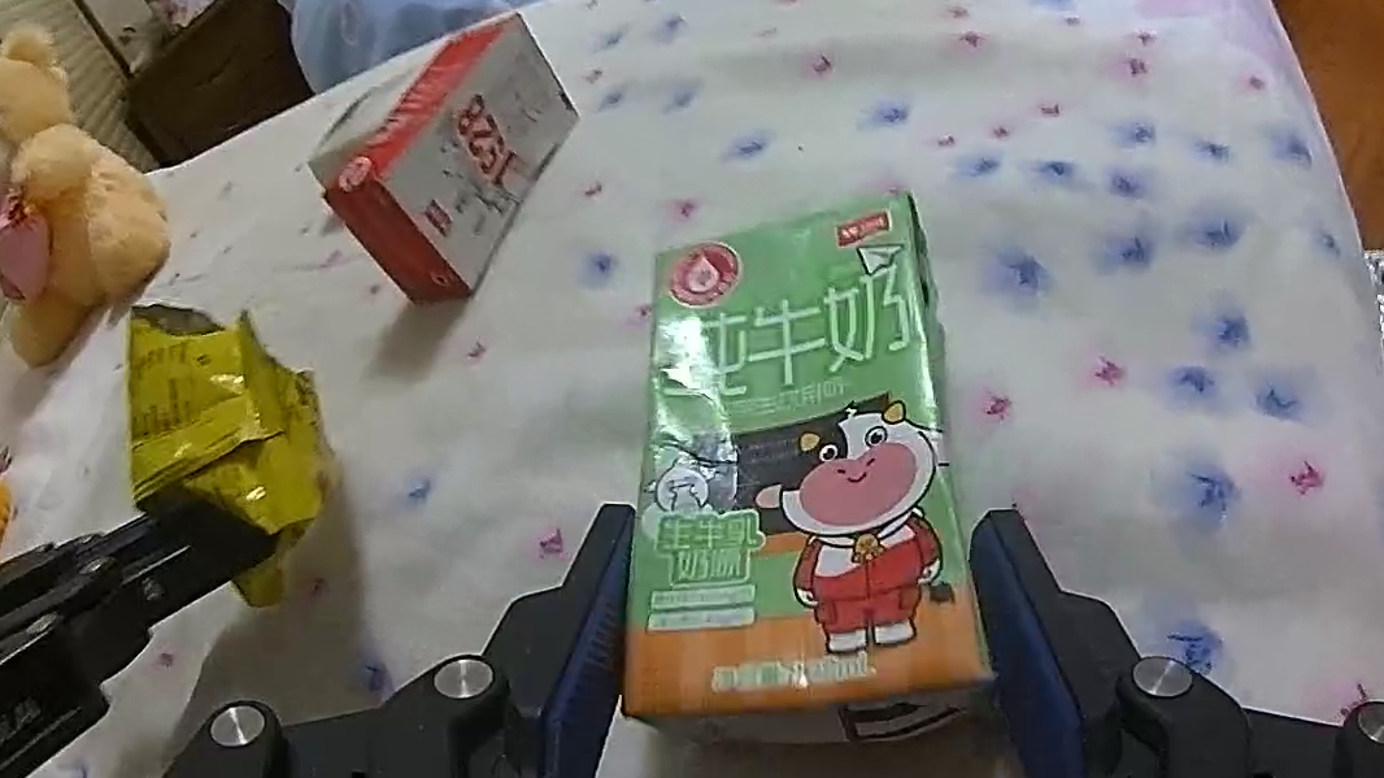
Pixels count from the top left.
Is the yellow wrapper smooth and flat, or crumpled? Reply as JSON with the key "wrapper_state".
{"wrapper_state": "crumpled"}
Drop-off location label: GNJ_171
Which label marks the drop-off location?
GNJ_171
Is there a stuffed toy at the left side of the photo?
Yes, a stuffed toy sits at the left edge.
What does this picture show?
A gripper's jaws are on either side of a green and orange carton with a cartoon cow, on a floral sheet with a red and white box, a crumpled yellow wrapper and a plush toy nearby.
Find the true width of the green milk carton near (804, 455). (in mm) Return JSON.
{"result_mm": 42}
